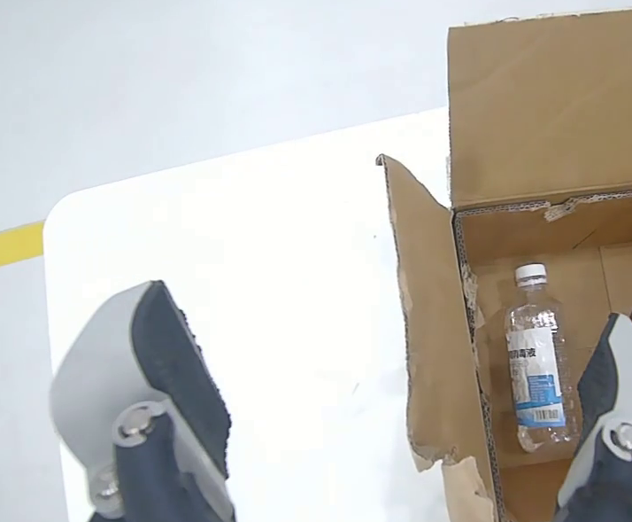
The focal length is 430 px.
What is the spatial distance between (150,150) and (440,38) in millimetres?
903

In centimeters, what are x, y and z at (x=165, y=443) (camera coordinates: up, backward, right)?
(-3.5, -8.3, -2.9)

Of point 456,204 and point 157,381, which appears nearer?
point 157,381

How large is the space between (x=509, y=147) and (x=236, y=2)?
1.38 metres

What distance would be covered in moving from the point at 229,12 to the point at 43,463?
1.38 m

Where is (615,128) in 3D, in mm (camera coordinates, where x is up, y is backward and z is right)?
(94, -265, 205)

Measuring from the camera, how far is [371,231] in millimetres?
490

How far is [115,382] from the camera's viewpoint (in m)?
0.09

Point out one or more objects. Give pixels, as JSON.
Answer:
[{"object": "clear plastic bottle", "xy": [540, 366]}]

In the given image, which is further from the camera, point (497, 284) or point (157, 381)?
point (497, 284)

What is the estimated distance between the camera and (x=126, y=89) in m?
1.39

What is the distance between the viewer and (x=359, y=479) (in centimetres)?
42.4

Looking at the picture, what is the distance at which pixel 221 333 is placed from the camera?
49.3cm

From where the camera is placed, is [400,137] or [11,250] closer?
[400,137]

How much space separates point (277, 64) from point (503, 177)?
1.17m

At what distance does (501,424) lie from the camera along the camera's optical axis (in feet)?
1.33

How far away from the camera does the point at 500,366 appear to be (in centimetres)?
42.1

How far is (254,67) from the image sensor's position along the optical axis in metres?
1.33
